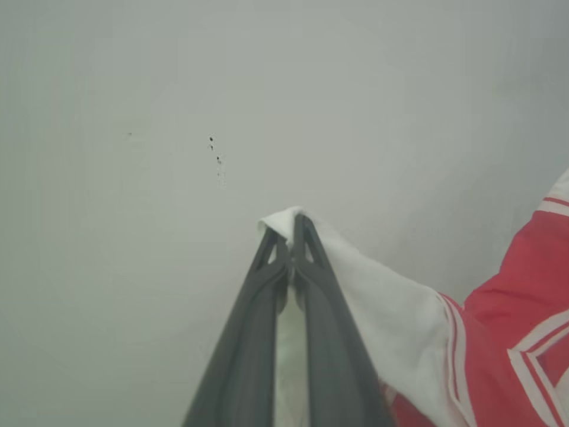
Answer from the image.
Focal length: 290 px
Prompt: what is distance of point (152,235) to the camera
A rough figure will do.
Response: 38 cm

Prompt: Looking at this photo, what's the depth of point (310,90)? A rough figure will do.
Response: 41 cm

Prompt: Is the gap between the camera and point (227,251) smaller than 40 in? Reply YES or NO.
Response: YES

